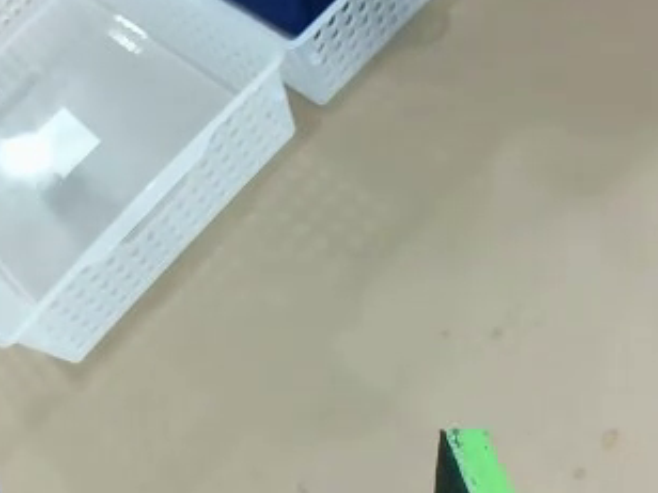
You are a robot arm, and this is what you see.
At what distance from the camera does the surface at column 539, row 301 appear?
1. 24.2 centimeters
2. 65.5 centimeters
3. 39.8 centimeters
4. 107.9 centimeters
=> 3
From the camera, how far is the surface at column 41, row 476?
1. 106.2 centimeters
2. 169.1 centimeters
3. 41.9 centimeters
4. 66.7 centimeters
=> 3
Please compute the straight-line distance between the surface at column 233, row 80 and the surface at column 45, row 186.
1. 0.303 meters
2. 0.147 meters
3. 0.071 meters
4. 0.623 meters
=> 2
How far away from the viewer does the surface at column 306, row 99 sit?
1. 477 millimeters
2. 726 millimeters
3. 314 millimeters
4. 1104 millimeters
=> 1
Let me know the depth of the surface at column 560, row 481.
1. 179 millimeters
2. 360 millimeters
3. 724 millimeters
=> 2
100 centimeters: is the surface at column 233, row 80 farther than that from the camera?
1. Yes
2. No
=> 2
